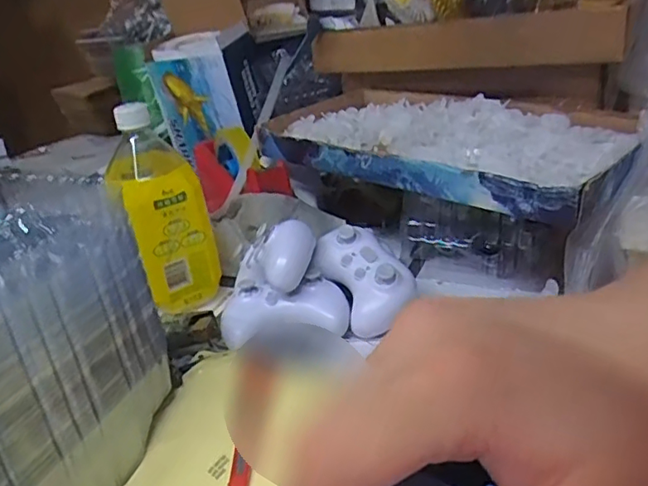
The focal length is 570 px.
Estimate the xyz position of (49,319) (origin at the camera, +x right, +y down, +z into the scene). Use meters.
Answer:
(-0.149, 0.042, 0.307)

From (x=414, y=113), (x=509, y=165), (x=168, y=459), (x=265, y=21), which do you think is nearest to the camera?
(x=168, y=459)

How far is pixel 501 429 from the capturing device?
4.57 inches

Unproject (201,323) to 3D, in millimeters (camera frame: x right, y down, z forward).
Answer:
(-106, 70, 493)

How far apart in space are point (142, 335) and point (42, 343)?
85 millimetres

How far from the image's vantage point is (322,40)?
0.726m

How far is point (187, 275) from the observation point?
0.552 m

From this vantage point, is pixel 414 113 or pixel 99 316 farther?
pixel 414 113

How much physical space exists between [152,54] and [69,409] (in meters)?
0.696

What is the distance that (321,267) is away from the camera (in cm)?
52.6

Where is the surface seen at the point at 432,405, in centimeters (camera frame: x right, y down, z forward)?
(2.2, 3.3, 11.6)

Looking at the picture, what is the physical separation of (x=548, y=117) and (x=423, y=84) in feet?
0.677

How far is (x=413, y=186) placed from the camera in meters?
0.507

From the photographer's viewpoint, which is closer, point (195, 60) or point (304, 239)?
point (304, 239)

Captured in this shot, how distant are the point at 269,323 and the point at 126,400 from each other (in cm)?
14.6

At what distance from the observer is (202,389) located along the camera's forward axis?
438 millimetres

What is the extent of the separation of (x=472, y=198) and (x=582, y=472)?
1.211 ft

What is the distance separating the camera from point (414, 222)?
0.565 m

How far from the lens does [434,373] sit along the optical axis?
119 millimetres

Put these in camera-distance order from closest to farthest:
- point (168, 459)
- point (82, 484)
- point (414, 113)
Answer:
point (82, 484)
point (168, 459)
point (414, 113)

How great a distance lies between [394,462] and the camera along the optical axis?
0.373 feet

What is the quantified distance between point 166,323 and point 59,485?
0.190 metres

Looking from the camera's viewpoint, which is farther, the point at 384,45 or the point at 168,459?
the point at 384,45
